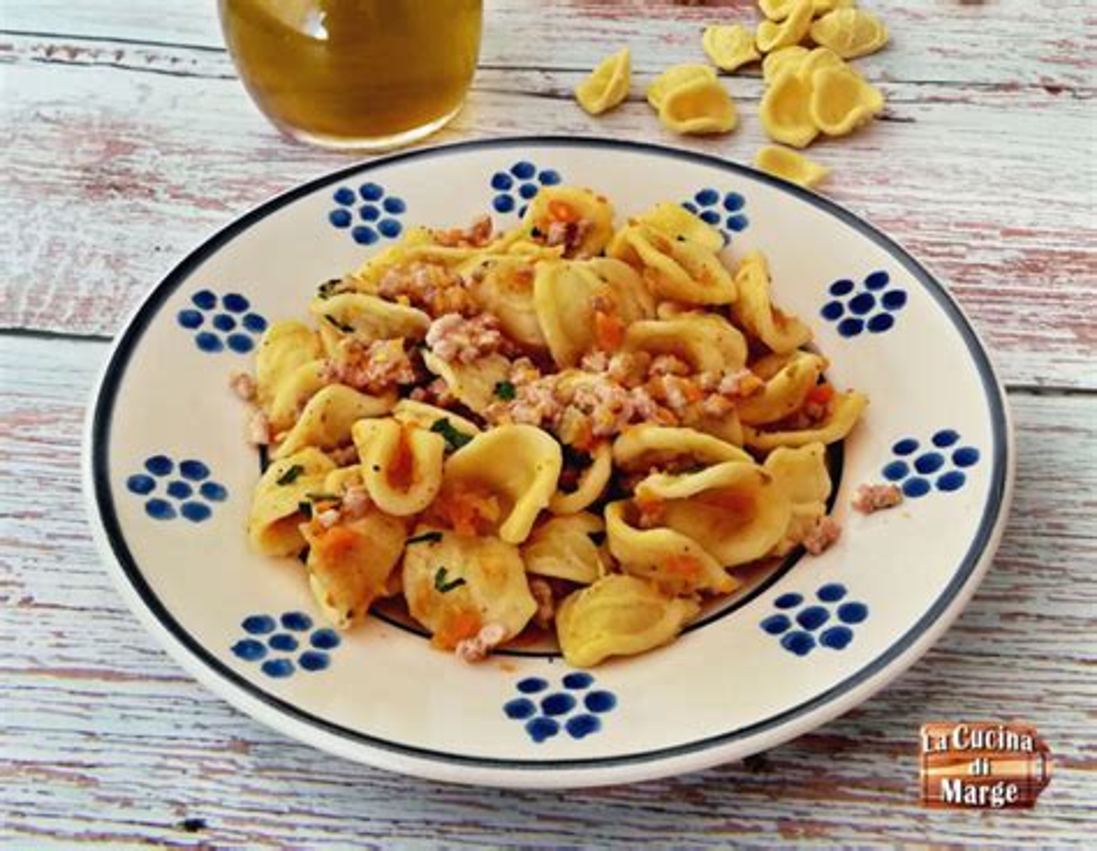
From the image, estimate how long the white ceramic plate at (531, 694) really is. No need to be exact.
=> 0.23 m
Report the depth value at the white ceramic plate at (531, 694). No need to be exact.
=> 0.57 m
